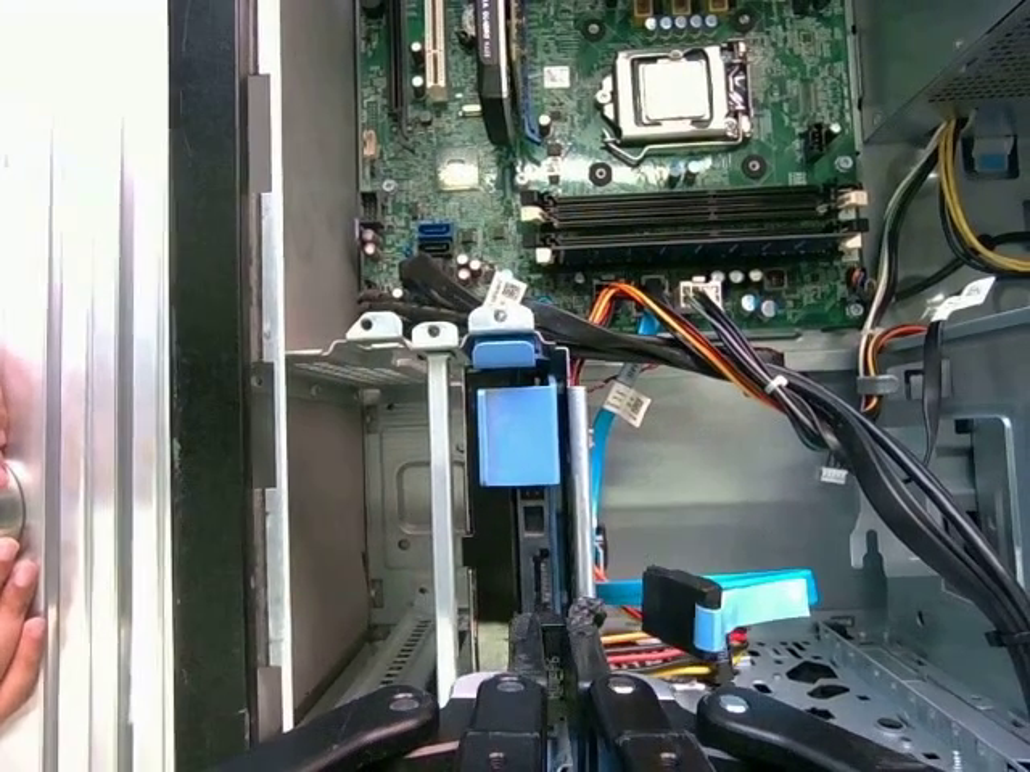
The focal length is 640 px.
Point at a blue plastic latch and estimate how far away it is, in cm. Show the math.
Position in the image: (517, 418)
Opposite edges: (517, 387), (520, 486)
Apparent size = sqrt((520 - 517)^2 + (486 - 387)^2) = 99 px
Actual size ≈ 2.6 cm
Distance = focal length * actual size / apparent size = 640 * 2.6 / 99 = 16.8 cm
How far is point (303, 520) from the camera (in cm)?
23.2
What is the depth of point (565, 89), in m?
0.319
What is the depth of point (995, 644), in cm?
19.0
